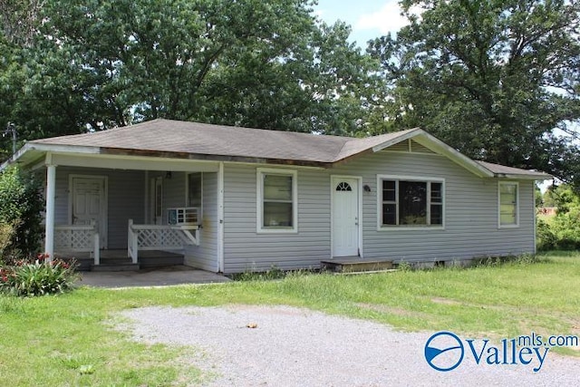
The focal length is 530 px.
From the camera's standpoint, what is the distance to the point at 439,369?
4.71 m

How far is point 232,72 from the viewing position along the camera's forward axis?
2388 cm

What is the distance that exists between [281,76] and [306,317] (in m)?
18.3

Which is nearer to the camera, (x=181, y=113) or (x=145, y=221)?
(x=145, y=221)

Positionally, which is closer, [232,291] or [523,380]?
[523,380]

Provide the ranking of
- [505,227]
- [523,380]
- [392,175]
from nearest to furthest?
[523,380] < [392,175] < [505,227]

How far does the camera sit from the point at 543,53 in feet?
76.6

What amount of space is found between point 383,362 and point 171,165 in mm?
6861

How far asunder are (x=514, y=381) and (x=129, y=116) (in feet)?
66.2

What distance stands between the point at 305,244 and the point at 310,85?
14.2m

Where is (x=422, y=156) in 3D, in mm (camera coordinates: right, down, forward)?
(3461, -969, 13844)

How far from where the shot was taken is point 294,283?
9555 millimetres

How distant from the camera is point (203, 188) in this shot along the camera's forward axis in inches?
453

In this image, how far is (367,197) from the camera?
42.4ft

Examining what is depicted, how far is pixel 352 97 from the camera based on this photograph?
2728 centimetres

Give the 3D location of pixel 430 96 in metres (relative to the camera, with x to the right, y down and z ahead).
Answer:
(6.65, -4.57, 25.05)

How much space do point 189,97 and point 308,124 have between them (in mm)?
5407

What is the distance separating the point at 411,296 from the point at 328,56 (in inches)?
704

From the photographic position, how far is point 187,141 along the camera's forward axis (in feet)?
35.8

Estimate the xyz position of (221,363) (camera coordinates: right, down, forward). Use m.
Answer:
(-0.62, 1.54, 4.81)

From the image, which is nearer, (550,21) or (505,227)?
(505,227)

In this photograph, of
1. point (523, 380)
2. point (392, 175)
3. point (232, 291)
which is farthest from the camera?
point (392, 175)

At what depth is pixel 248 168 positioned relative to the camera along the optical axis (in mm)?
11141
